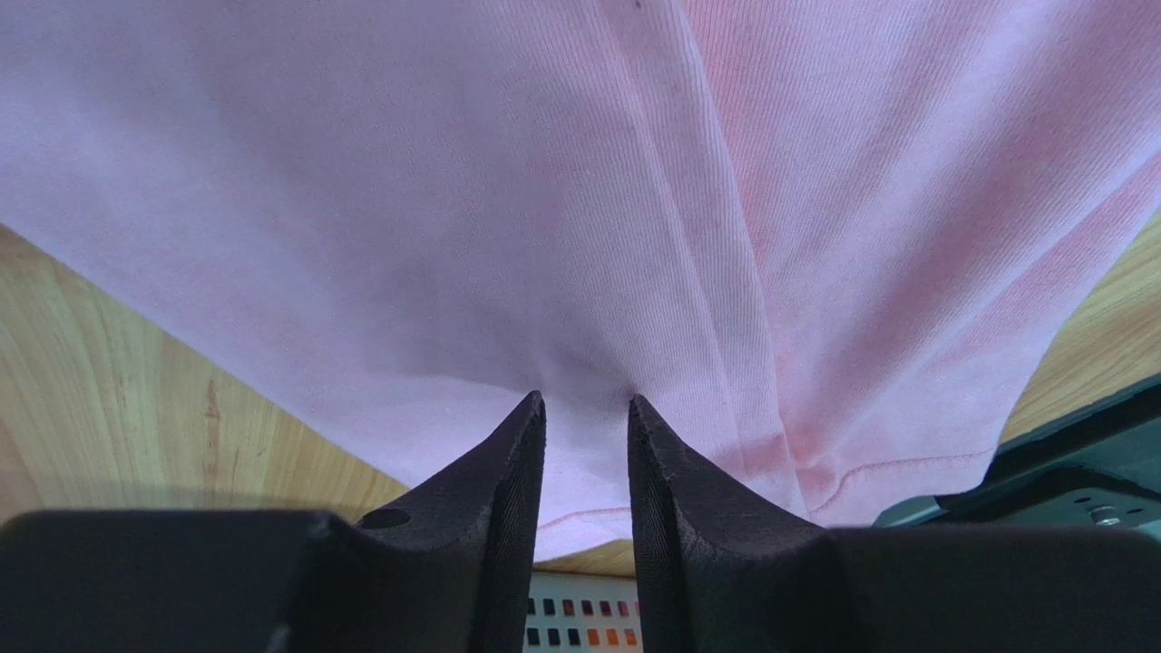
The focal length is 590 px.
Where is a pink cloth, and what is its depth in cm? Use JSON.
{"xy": [767, 211], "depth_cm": 11.7}
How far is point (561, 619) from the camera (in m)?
0.271
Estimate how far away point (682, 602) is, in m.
0.063
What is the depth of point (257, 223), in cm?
11.1
